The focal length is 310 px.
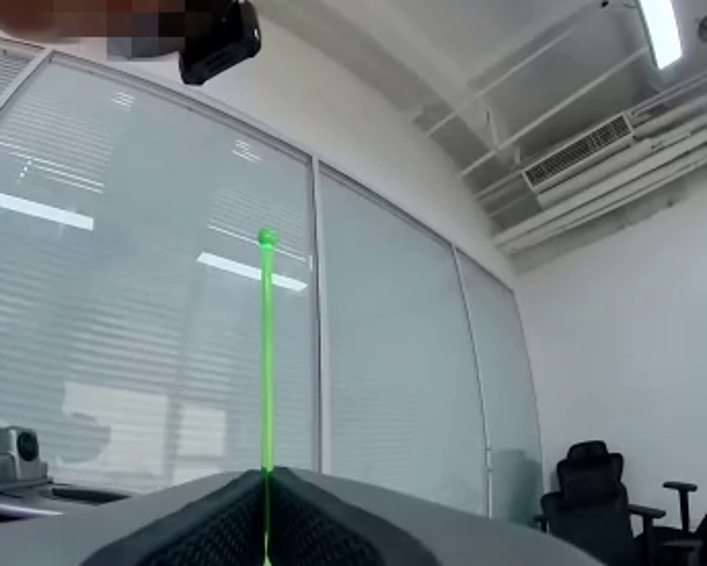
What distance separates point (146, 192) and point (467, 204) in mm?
2322

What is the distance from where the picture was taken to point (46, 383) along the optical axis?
39.2 cm

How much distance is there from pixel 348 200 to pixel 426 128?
1.55 metres

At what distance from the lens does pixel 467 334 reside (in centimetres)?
166.7

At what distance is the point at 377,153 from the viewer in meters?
1.72

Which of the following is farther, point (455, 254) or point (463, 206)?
point (463, 206)

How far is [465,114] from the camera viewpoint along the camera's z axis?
2.22 metres

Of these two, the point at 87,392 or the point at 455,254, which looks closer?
the point at 87,392

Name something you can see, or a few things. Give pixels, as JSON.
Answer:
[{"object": "star stick", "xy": [266, 352]}]

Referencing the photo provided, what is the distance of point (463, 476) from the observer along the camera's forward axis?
1224mm

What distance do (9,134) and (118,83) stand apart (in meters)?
0.42

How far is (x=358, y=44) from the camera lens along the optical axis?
5.932 feet

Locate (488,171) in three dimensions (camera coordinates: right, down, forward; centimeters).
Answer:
(121.7, -98.5, 274.9)

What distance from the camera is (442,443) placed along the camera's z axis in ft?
3.89

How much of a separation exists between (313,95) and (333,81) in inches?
14.91

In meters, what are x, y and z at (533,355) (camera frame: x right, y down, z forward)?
(1.486, 0.549, 2.444)

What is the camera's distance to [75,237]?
20.91 inches

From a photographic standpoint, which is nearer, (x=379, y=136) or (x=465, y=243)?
(x=379, y=136)
